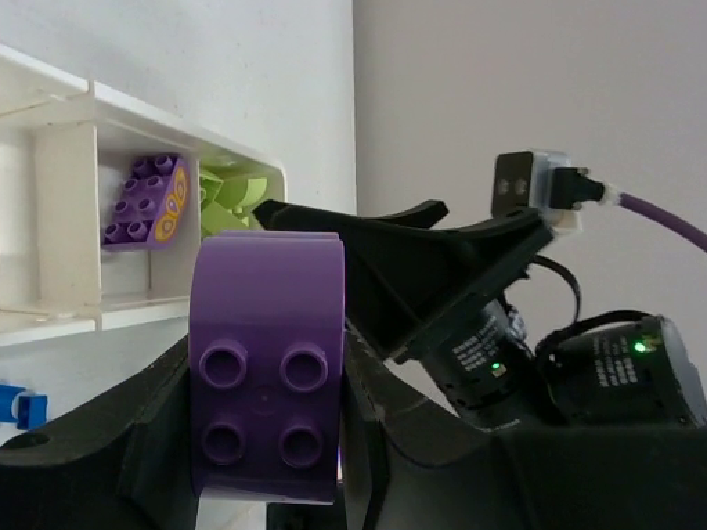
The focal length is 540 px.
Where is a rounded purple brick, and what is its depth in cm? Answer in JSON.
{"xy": [266, 364], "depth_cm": 11.3}
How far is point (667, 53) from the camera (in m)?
0.702
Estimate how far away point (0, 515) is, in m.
0.046
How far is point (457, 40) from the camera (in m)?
0.800
